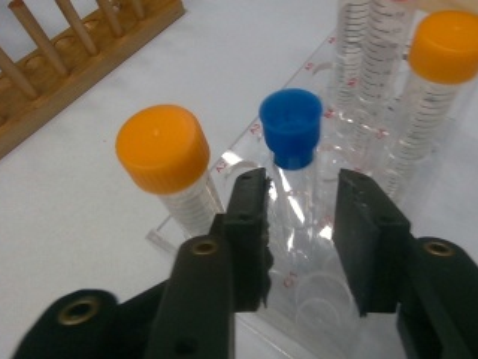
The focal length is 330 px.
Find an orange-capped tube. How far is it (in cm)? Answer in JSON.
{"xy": [163, 150], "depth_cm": 7.5}
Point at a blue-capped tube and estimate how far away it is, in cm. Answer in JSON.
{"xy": [293, 130], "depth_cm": 6.9}
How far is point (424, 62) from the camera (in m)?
0.093
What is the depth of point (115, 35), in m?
0.286
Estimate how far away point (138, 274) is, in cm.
18.2
